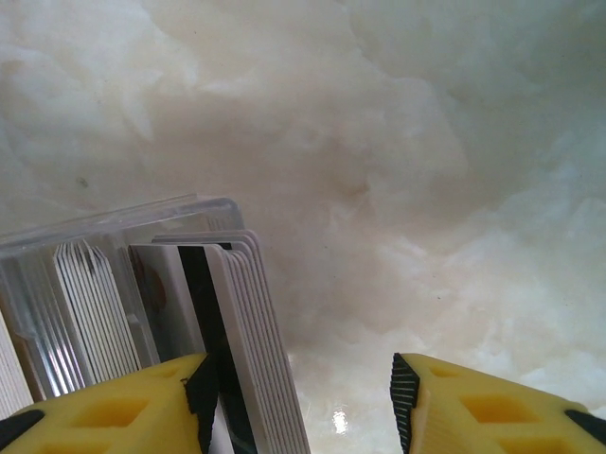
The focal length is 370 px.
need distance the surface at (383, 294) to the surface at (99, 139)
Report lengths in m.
approx. 0.127 metres

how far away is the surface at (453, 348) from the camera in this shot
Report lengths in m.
approx. 0.160 metres

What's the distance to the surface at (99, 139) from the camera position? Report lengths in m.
approx. 0.140 metres

